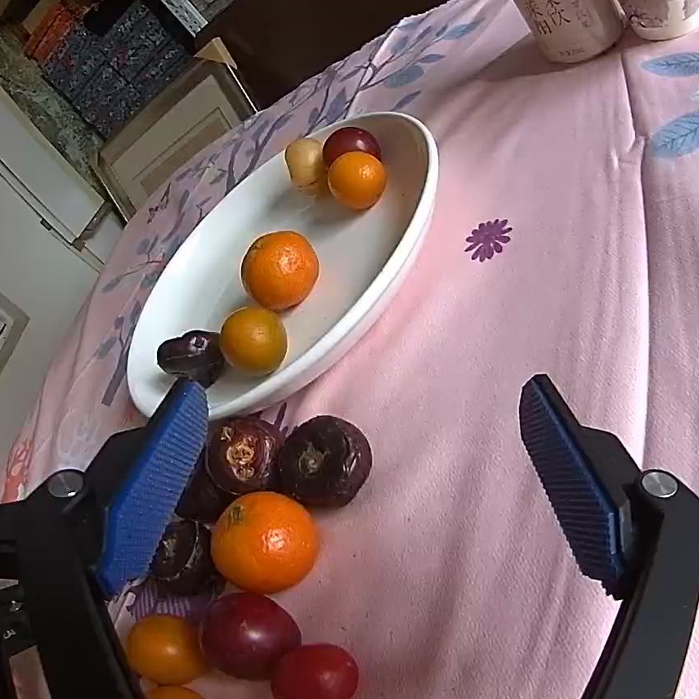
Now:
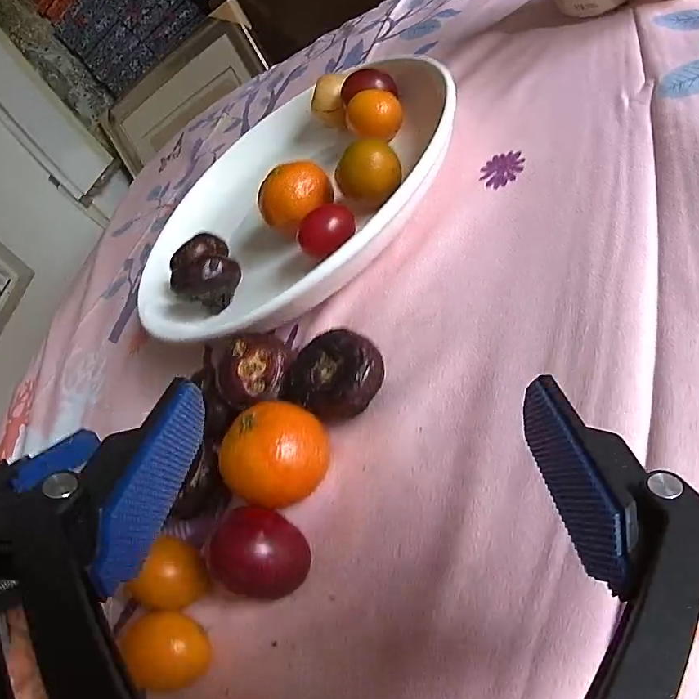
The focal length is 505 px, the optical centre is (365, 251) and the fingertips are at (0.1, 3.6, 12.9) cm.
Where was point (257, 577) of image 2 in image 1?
[252, 660]
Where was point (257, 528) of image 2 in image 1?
[249, 614]
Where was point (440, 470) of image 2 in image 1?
[429, 560]
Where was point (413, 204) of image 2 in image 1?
[399, 279]
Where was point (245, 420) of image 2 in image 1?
[235, 510]
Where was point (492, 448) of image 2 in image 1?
[481, 539]
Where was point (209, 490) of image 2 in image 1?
[203, 573]
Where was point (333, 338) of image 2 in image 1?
[319, 426]
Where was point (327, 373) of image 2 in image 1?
[314, 463]
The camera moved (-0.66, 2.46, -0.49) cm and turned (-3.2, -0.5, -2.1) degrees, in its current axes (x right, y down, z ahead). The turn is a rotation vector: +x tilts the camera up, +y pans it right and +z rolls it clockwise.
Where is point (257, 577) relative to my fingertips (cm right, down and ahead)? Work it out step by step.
In image 1: (252, 660)
Lens distortion: too large to triangulate
Depth by eye ≈ 14.2 cm
Right of the camera ≈ -3.7 cm
Down from the camera ≈ 11.0 cm
Offset = (right, down, depth) - fingertips = (-3.7, 11.0, 14.2) - (0.1, 3.6, 12.9) = (-3.8, 7.4, 1.3) cm
Between the fingers? no
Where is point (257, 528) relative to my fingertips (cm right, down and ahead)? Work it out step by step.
In image 1: (249, 614)
Lens distortion: too large to triangulate
Depth by eye ≈ 15.4 cm
Right of the camera ≈ -3.8 cm
Down from the camera ≈ 9.6 cm
Offset = (right, down, depth) - fingertips = (-3.8, 9.6, 15.4) - (0.1, 3.6, 12.9) = (-3.9, 6.0, 2.5) cm
Between the fingers? no
